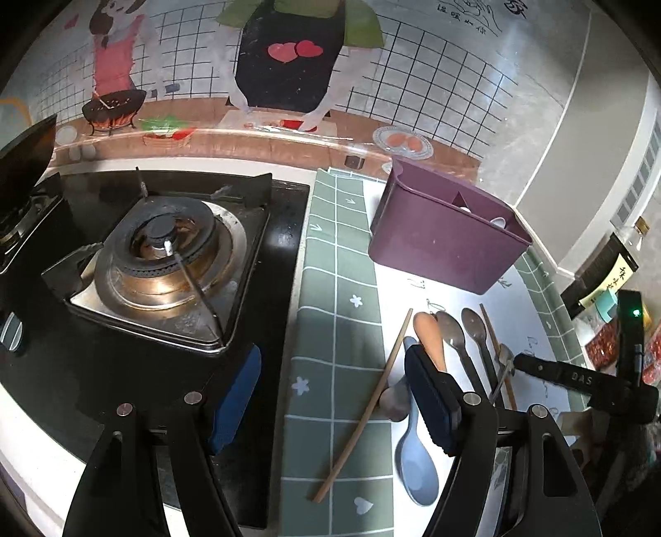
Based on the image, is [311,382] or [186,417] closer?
[186,417]

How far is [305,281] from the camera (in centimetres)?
24.7

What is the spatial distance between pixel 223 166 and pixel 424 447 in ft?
1.568

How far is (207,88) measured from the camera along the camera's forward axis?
1.013ft

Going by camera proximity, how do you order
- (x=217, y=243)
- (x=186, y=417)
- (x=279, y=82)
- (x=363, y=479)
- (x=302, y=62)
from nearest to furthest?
(x=186, y=417), (x=363, y=479), (x=217, y=243), (x=302, y=62), (x=279, y=82)

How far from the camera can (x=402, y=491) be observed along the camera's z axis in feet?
0.453

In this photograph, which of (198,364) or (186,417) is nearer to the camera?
(186,417)

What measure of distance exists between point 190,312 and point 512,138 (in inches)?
23.41

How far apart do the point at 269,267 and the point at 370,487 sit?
8.61 inches

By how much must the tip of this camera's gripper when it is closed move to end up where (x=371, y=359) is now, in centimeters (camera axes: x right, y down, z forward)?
(3.5, 3.5, 8.3)

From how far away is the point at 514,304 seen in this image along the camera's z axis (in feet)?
1.033

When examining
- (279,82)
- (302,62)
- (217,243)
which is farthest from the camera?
(279,82)

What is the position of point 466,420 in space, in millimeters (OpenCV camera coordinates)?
(43, 46, 64)

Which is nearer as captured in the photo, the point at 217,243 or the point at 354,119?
the point at 217,243

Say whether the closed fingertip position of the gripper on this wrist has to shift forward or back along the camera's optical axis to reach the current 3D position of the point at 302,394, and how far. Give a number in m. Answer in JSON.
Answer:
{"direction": "forward", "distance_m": 0.046}

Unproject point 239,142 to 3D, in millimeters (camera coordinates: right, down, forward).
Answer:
(-165, -244, 386)

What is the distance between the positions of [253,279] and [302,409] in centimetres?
12.9

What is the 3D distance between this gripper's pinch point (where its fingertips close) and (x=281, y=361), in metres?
0.078

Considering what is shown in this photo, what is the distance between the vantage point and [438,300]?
282mm

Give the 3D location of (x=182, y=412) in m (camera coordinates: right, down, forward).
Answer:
(-0.048, 0.042, 0.063)

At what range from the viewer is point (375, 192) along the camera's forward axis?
421mm

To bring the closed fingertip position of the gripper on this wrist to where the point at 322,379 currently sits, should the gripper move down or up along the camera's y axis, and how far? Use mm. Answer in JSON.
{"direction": "down", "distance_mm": 44}

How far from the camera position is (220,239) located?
25.9 centimetres

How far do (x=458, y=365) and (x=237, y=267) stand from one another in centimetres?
24.2

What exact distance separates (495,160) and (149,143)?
2.293 feet

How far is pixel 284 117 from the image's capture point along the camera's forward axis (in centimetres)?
36.7

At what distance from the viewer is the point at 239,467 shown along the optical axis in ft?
0.424
